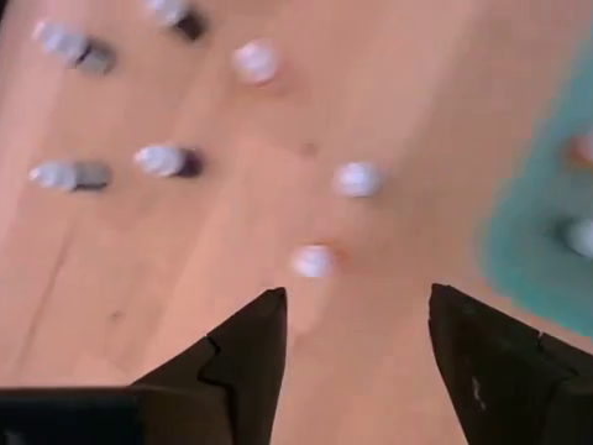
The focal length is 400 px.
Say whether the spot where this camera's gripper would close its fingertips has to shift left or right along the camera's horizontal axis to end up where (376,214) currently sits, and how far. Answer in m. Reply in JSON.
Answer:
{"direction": "right", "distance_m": 0.031}

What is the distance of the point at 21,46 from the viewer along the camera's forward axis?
0.930ft

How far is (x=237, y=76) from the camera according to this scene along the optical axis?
0.248m

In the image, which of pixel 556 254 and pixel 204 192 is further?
pixel 204 192

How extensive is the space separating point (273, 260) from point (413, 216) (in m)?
0.088

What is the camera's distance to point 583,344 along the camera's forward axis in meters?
0.208

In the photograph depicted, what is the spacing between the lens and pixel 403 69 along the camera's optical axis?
223 millimetres

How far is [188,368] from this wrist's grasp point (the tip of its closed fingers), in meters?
0.056

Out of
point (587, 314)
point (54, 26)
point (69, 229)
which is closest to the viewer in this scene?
point (587, 314)

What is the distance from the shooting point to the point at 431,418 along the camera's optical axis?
9.02 inches

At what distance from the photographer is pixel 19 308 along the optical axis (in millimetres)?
297

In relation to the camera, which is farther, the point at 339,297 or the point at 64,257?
the point at 64,257

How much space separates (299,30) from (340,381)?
212 mm

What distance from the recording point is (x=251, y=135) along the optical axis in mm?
248

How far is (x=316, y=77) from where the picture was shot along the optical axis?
236 mm

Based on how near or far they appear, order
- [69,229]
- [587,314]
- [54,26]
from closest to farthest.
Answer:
[587,314], [54,26], [69,229]

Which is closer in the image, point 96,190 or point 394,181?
point 394,181

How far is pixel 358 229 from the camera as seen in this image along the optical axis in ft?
0.771

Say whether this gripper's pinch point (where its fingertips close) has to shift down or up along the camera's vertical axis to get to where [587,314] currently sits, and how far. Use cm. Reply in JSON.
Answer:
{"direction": "down", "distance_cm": 2.9}

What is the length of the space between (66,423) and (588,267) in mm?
244

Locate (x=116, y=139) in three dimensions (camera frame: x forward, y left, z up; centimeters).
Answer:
(27.1, 11.9, 5.5)

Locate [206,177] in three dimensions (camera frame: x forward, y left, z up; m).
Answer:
(0.256, 0.056, 0.028)

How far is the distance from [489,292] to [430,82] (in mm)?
122

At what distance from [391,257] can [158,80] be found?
18.4 centimetres

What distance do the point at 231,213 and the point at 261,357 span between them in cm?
18.2

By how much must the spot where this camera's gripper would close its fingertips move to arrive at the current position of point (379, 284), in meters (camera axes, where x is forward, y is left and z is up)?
(0.125, -0.034, -0.017)

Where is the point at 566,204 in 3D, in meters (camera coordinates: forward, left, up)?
(0.206, -0.145, 0.010)
